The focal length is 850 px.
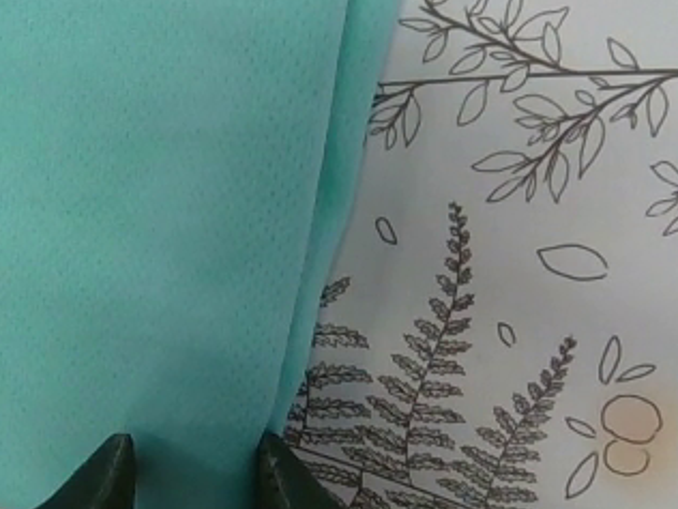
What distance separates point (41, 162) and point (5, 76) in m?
0.02

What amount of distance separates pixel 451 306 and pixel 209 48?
58mm

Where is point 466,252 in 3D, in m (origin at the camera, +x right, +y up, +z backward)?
(0.020, 0.000, -0.143)

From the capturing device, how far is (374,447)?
14.7 centimetres

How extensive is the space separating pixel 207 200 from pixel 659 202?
70 mm

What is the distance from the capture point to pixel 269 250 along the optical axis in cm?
14.1

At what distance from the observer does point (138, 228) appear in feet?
0.47

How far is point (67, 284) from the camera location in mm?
145

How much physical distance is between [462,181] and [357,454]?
0.162ft

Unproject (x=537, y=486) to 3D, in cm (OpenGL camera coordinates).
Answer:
(3.3, -3.9, -14.4)

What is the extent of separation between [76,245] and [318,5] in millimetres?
57

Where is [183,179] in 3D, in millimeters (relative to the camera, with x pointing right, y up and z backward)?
(-26, 13, -141)

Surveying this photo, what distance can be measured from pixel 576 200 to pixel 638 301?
18 mm

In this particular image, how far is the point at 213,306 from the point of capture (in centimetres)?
14.2

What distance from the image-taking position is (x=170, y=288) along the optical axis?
0.14m

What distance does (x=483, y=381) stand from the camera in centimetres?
14.4

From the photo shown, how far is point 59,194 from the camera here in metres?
0.14

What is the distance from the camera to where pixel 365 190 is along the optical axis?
0.14 meters
